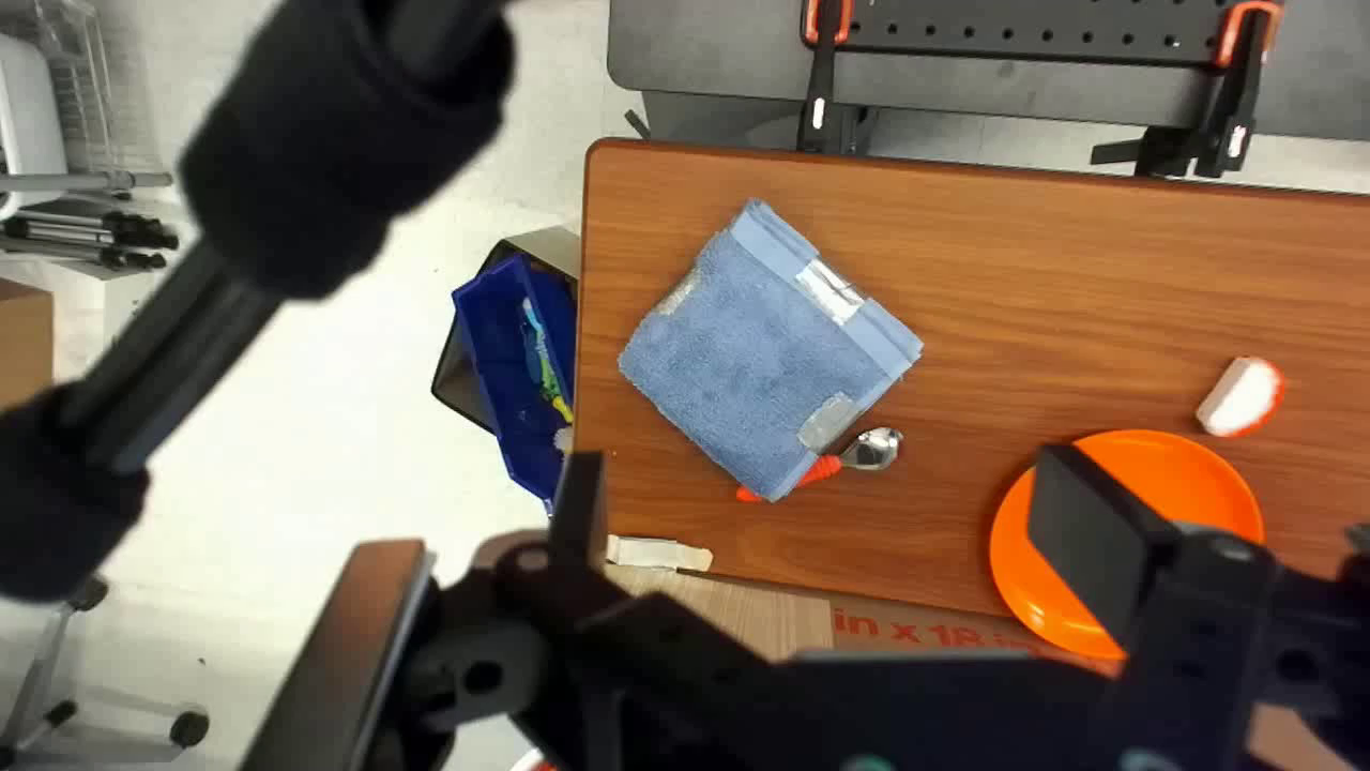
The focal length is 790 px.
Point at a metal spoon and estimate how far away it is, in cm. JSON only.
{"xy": [876, 449], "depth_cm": 59.6}
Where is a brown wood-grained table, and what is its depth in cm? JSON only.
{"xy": [1070, 290], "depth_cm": 55.4}
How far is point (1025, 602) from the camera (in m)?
0.606
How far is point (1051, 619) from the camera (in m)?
0.606
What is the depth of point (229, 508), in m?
1.773
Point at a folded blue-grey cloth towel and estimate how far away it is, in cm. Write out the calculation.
Position in the image: (749, 354)
Opposite edges: (681, 281), (848, 428)
Apparent size = sqrt((848 - 681)**2 + (428 - 281)**2) = 222 px
Physical size ~ 16.2 cm
Distance = focal length * physical size / apparent size = 790 * 16.2 / 222 = 57.6 cm
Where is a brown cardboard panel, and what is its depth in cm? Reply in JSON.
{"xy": [932, 622], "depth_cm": 61.3}
